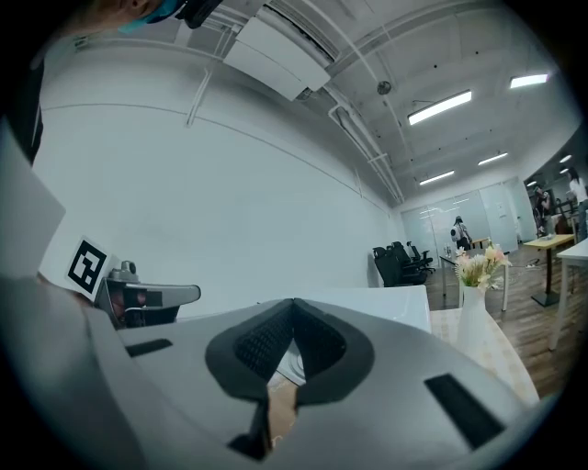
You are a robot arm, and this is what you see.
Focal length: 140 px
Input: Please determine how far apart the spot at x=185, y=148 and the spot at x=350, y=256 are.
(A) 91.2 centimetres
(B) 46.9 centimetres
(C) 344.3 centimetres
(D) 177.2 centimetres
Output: (D)
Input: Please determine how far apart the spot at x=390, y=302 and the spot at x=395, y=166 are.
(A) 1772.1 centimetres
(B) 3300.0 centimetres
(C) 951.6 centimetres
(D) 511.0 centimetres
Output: (D)
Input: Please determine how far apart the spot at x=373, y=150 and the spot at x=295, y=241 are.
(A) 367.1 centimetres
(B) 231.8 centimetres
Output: (B)
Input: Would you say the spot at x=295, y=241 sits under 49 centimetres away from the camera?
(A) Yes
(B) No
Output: (B)
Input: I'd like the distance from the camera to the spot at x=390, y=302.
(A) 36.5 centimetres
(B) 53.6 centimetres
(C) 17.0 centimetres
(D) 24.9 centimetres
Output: (D)
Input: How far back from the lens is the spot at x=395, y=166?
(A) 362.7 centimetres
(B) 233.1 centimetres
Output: (A)
